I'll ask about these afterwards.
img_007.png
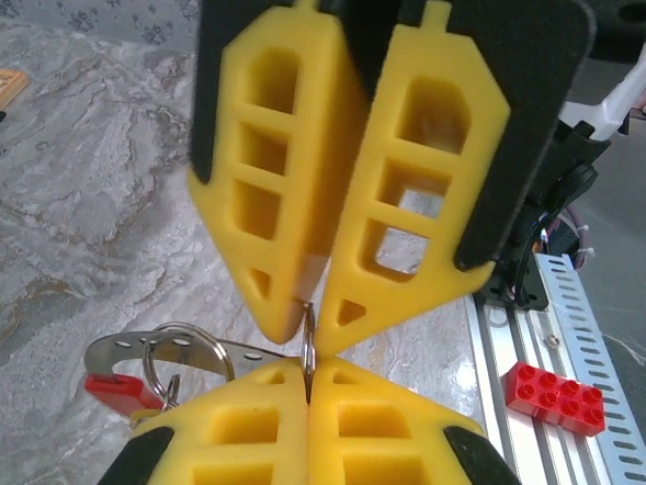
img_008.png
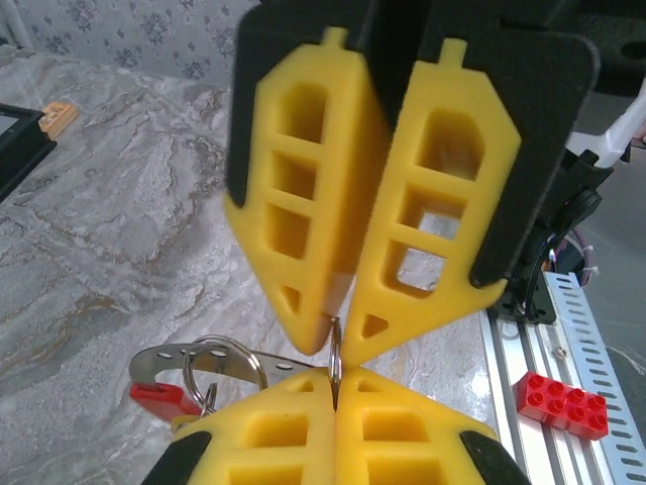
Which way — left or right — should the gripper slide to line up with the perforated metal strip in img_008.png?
right

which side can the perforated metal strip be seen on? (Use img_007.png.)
right

